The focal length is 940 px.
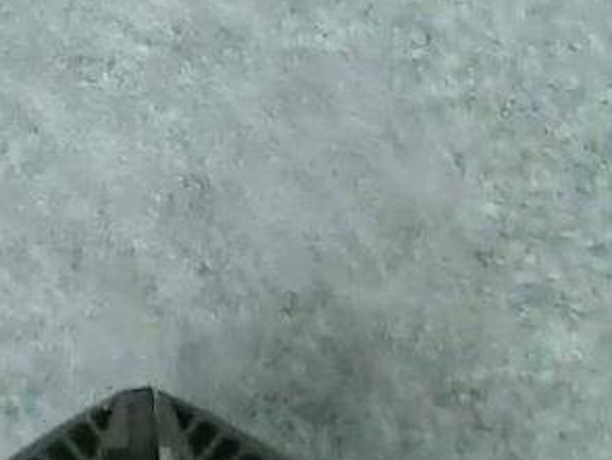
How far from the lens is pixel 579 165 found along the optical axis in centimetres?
26.0

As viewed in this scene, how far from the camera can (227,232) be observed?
22.8 centimetres

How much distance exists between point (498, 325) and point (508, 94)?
0.073 m

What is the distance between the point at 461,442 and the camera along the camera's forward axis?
0.697 feet

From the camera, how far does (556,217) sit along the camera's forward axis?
9.83 inches

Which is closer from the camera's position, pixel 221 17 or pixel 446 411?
pixel 446 411

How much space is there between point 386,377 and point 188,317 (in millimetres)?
47

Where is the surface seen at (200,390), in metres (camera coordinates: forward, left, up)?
(0.205, 0.023, -0.035)

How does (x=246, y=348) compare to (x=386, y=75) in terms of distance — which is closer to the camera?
(x=246, y=348)

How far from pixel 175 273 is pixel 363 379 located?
0.050 m

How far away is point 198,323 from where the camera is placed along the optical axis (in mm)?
214

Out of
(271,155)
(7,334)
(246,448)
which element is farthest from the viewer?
(271,155)

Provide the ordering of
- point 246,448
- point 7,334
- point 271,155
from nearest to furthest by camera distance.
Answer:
point 246,448 < point 7,334 < point 271,155

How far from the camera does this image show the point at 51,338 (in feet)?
0.669

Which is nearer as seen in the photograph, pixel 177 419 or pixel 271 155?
pixel 177 419

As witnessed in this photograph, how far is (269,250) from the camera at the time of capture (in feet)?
0.747

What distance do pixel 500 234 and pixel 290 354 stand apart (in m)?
0.066

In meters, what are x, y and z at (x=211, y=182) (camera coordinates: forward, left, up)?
(0.235, 0.024, 0.012)

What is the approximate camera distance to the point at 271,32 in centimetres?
26.5

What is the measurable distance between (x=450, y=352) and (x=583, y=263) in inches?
1.79

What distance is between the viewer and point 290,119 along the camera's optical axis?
250mm

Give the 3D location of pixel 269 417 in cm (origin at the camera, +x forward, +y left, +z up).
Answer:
(20.6, 0.8, -4.1)

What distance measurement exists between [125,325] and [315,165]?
67 mm
